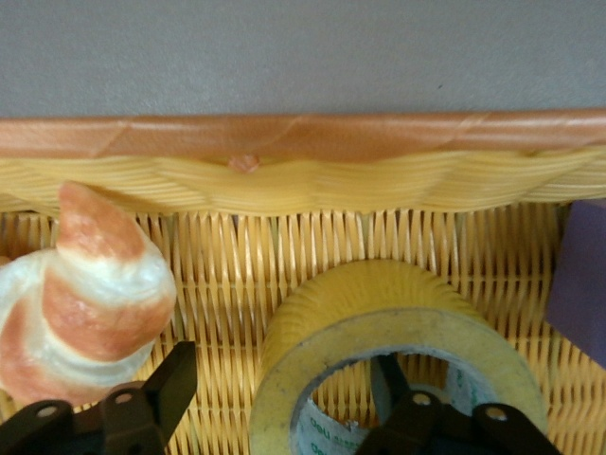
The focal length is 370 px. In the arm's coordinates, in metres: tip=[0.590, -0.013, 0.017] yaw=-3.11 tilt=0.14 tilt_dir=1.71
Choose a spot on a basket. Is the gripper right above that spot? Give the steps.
Basket: pixel (461, 196)
Where the gripper would land: (283, 370)
Error right in the picture ≈ 0.074 m
Error up in the picture ≈ 0.077 m
Picture right, in the arm's axes = (cos(yaw), sin(yaw)) = (cos(-3.11), sin(-3.11)) = (-1.000, -0.032)
Picture up, in the arm's axes = (-sin(yaw), cos(yaw)) = (0.032, -1.000)
Move = error right * picture right + error up * picture up = 0.074 * (-1.000, -0.032) + 0.077 * (0.032, -1.000) = (-0.072, -0.079) m
New position = tip + move = (0.590, -0.013) + (-0.072, -0.079) = (0.518, -0.092) m
Length of the move = sqrt((-0.072)^2 + (-0.079)^2) = 0.107 m
Lined up (within 0.02 m)? 0.107 >= 0.02, so no
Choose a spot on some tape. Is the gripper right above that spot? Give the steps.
Tape: pixel (363, 310)
Where the gripper would land: (283, 370)
Error right in the picture ≈ 0.030 m
Error up in the picture ≈ 0.043 m
Picture right, in the arm's axes = (cos(yaw), sin(yaw)) = (cos(-3.11), sin(-3.11)) = (-1.000, -0.032)
Picture up, in the arm's axes = (-sin(yaw), cos(yaw)) = (0.032, -1.000)
Move = error right * picture right + error up * picture up = 0.030 * (-1.000, -0.032) + 0.043 * (0.032, -1.000) = (-0.029, -0.044) m
New position = tip + move = (0.590, -0.013) + (-0.029, -0.044) = (0.561, -0.057) m
Length of the move = sqrt((-0.029)^2 + (-0.044)^2) = 0.053 m
Lined up (within 0.02 m)? 0.053 >= 0.02, so no
